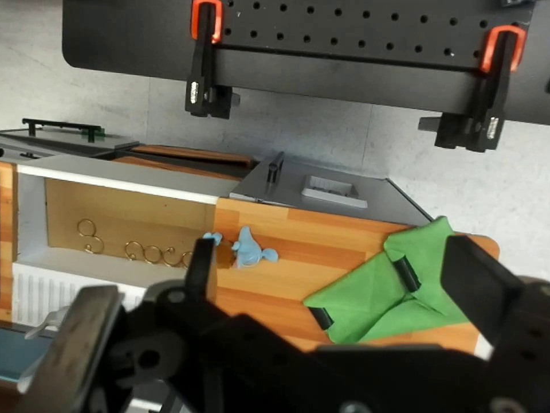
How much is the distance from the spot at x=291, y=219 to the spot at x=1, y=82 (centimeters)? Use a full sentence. The spot at x=1, y=82 lies at a distance from the spot at x=291, y=219 of about 114.0 centimetres.
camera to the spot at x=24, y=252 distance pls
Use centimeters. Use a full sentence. The spot at x=24, y=252 lies at roughly 72.6 centimetres from the camera.
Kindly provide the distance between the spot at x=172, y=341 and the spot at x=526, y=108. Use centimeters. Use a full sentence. The actual distance between the spot at x=172, y=341 and the spot at x=526, y=108 is close to 43.4 centimetres.
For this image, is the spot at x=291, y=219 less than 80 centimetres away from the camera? Yes.
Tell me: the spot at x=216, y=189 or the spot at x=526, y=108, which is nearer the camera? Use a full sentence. Depth-wise, of the spot at x=216, y=189 and the spot at x=526, y=108, the nearer is the spot at x=526, y=108.
